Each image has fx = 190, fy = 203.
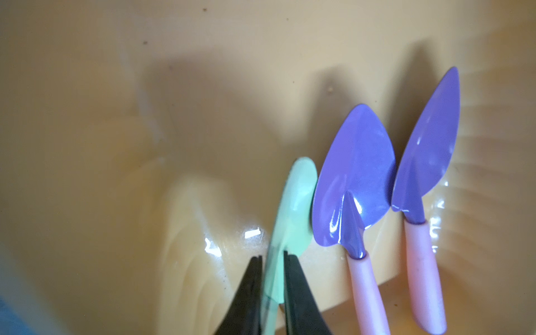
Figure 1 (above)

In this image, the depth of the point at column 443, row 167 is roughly 0.158 metres.
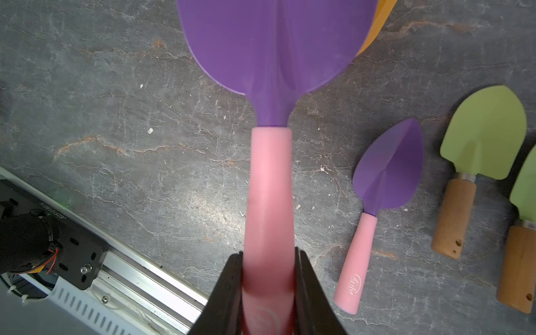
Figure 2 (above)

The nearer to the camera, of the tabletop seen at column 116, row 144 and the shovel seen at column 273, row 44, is the shovel.
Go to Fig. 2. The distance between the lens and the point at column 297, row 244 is 0.246 metres.
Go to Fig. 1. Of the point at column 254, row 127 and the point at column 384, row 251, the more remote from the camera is the point at column 384, row 251.
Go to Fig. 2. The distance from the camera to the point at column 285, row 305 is 0.073 metres.
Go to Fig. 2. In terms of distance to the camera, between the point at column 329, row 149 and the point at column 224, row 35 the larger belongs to the point at column 329, row 149.
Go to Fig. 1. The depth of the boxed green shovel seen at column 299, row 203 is 0.115 metres.
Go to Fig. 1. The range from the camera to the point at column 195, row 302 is 0.118 metres.
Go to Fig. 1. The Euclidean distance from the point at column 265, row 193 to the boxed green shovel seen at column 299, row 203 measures 0.025 metres.
